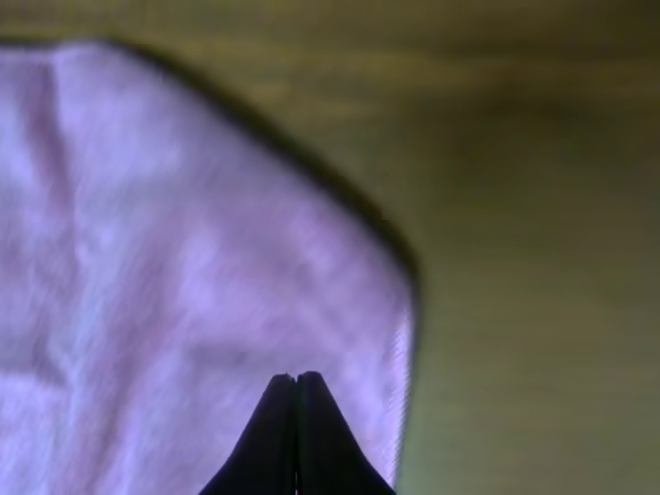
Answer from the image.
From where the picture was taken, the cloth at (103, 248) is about 18.2 centimetres away.
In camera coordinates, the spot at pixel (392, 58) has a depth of 16.6 centimetres.
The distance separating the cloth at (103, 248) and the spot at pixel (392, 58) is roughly 13.9 centimetres.
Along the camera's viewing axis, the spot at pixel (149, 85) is 17.5 centimetres out.
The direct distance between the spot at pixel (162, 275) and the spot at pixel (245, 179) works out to 5.3 centimetres.
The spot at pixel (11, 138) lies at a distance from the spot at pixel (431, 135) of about 17.6 centimetres.
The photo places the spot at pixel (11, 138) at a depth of 18.1 centimetres.
